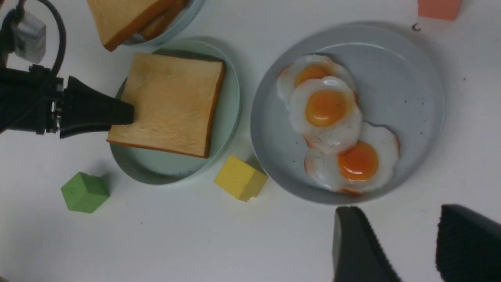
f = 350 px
Does the yellow block @ (239, 178) fit in 0.027 meters of space side to side?
Answer:
No
Depth estimate for the yellow block @ (239, 178), please. Measure in m. Tell me briefly.
Answer:
The depth is 0.350 meters.
Not the pixel distance, the real one: how far is the yellow block @ (239, 178) from the green block @ (84, 192) (m)? Tell me briefly.
Answer:
About 0.205 meters apart.
